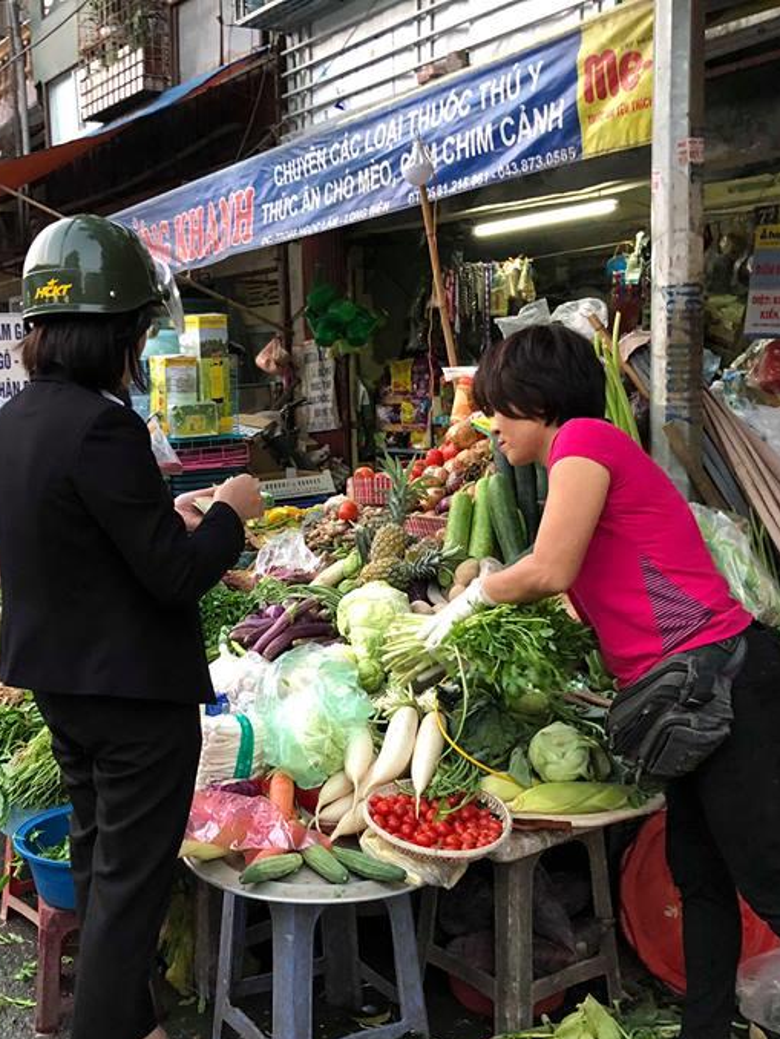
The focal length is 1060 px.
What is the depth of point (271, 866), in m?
2.793
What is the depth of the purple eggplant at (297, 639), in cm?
428.5
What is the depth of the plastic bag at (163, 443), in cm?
615.4
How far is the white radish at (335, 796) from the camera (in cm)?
327.5
